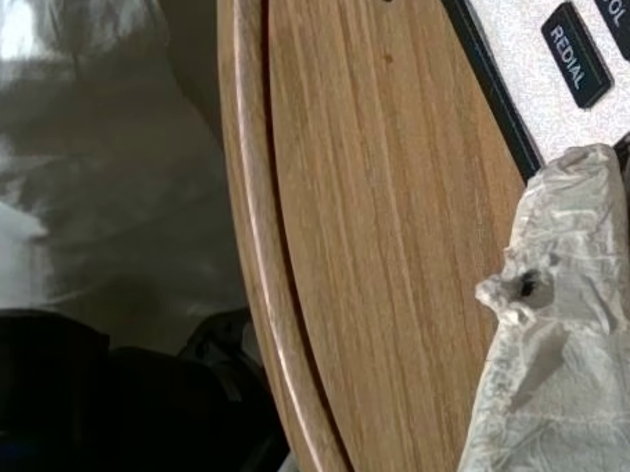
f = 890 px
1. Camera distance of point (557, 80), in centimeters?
13 centimeters
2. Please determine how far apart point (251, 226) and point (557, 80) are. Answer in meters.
0.16 meters
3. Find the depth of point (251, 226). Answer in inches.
11 inches
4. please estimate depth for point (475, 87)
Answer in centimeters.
19 centimeters
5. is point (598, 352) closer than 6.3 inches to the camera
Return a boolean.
true
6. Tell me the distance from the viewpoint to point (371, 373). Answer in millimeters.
246 millimeters
